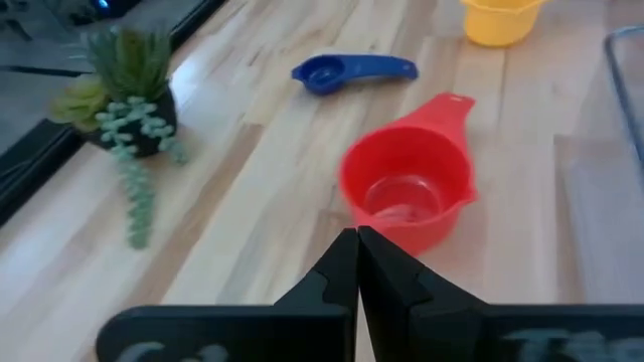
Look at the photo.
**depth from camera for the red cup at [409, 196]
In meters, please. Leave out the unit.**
0.246

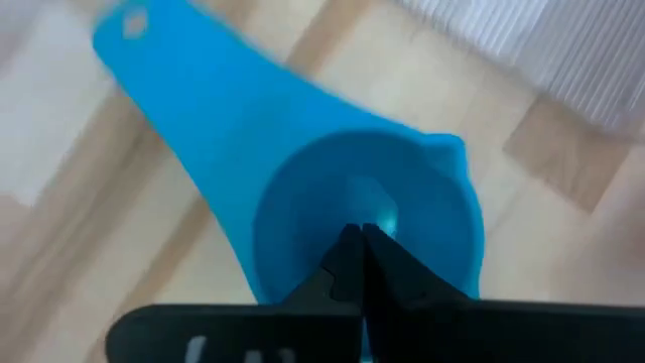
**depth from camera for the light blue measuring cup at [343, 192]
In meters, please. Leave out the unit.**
0.117

